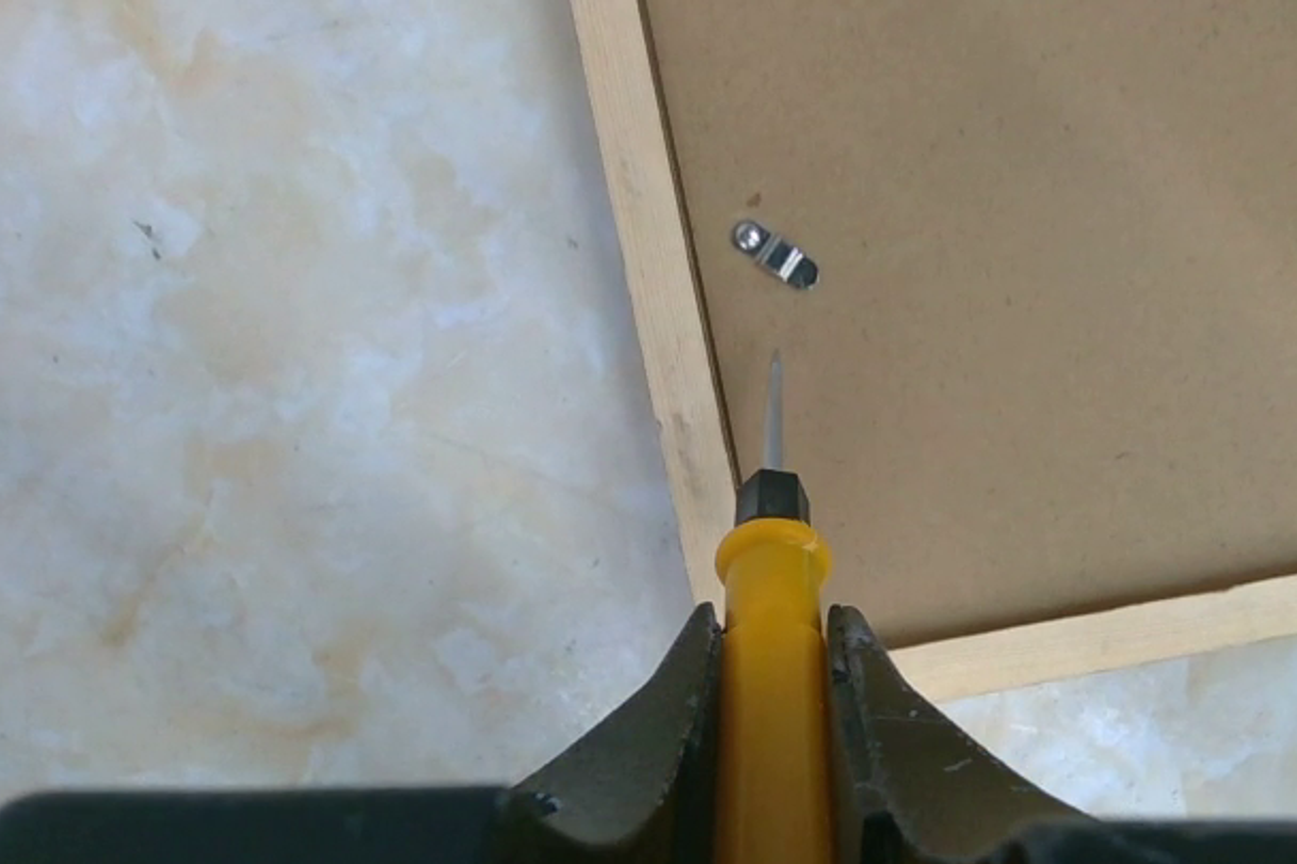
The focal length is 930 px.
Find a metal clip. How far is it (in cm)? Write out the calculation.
Position in the image: (758, 244)
Opposite edges: (734, 227), (816, 281)
Apparent size = sqrt((816 - 734)**2 + (281 - 227)**2) = 98 px
Physical size ~ 2.3 cm
Depth = focal length * physical size / apparent size = 930 * 2.3 / 98 = 21.8 cm
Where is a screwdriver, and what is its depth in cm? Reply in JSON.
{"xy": [771, 841], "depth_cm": 10.4}
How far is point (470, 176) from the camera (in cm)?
22.5
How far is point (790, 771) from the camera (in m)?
0.111
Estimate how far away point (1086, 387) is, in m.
0.219
